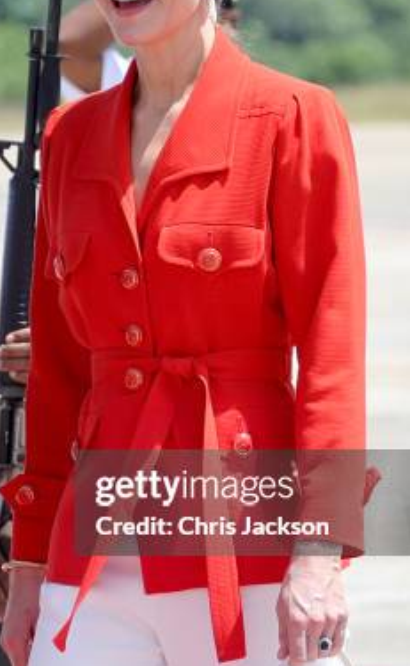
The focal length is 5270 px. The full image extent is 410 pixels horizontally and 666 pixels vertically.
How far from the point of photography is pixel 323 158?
7.80 metres

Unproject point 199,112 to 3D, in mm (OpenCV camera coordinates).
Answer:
(-8, -337, 8077)

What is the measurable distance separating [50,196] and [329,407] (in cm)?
91

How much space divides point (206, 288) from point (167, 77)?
0.51 meters

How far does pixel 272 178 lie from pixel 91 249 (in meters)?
0.37

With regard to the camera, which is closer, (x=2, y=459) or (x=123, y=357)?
(x=123, y=357)

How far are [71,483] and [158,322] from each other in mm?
350

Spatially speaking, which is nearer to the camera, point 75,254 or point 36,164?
point 75,254

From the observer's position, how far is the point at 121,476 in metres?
8.02

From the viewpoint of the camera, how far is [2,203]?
6618 centimetres

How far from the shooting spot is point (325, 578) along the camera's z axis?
25.1 feet

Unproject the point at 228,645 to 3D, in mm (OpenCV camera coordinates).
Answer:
(34, 461, 7786)

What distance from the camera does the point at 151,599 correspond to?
7899mm

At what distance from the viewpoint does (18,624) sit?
8484mm

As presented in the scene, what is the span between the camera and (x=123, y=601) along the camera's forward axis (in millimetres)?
7934

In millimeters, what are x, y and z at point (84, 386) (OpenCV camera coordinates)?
(-197, 87, 8601)

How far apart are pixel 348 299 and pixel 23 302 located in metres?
2.60

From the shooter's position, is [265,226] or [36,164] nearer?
[265,226]

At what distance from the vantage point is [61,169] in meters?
8.37

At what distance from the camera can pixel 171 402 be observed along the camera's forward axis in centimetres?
796

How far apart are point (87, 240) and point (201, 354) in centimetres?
28
